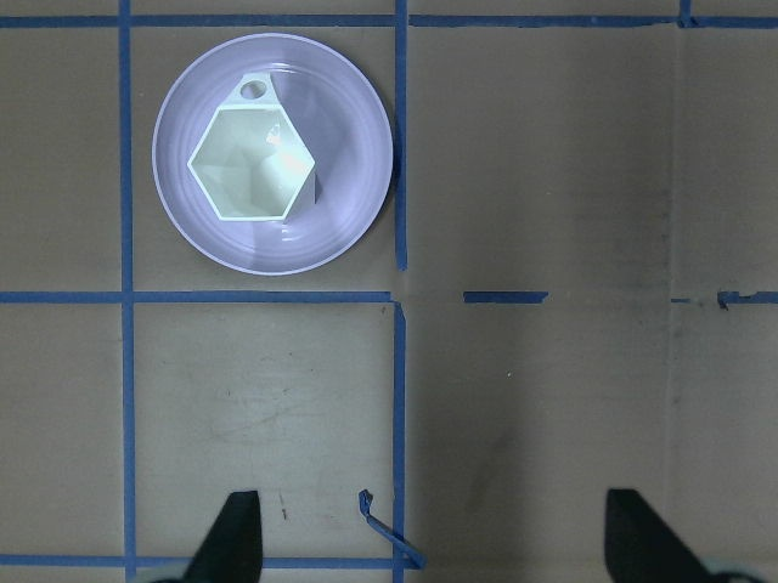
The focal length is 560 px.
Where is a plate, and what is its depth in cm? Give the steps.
Pixel: (333, 106)
Endpoints: (272, 33), (272, 275)
Span in pixels = 275 - 33 = 242 px
Real span ~ 20.1 cm
Depth = focal length * real span / span in pixels = 560 * 20.1 / 242 = 46.5 cm
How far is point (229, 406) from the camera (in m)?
0.500
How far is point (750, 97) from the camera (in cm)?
49.1
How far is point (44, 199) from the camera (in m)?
0.495
